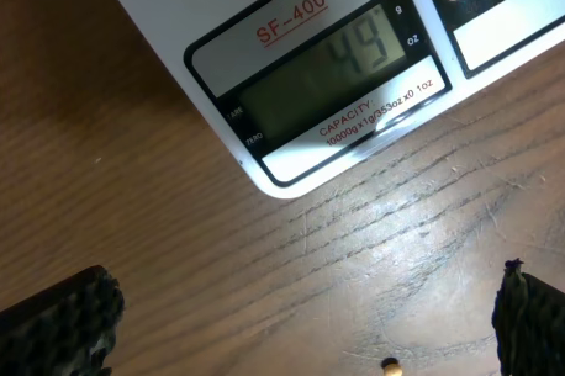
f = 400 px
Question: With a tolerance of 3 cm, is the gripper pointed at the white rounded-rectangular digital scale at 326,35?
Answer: no

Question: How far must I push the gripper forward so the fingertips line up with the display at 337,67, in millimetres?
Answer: Estimated 55 mm.

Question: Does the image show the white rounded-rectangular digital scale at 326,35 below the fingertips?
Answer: No.

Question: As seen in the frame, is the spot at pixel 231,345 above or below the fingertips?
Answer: The spot at pixel 231,345 appears below the fingertips in the frame.

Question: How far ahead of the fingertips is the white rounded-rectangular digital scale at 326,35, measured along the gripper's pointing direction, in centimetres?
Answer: I'd say 5.5 cm.

